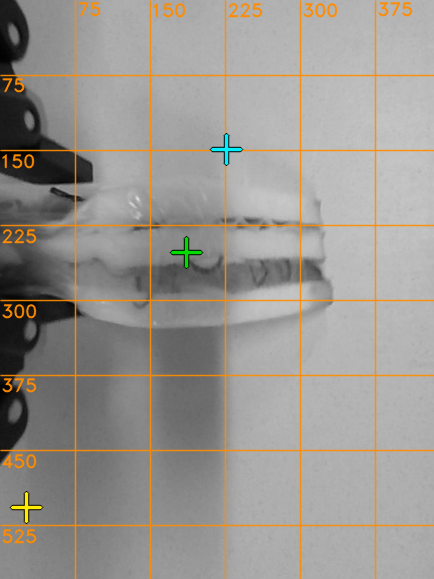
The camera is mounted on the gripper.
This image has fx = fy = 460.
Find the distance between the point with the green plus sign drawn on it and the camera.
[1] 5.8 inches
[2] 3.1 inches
1
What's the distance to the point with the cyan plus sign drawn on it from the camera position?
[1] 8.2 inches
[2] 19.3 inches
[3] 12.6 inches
1
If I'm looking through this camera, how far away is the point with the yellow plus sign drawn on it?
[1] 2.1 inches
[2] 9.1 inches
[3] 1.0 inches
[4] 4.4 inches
2
